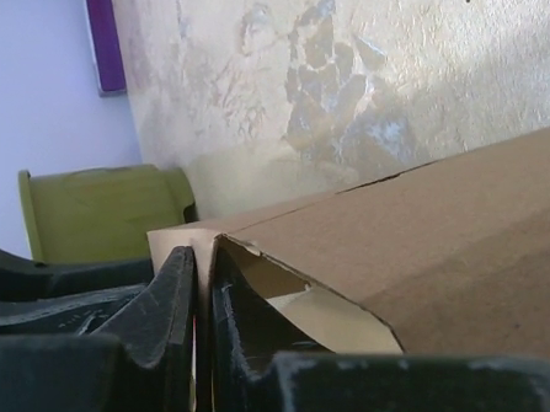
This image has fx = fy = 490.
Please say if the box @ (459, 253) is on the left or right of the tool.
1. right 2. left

1

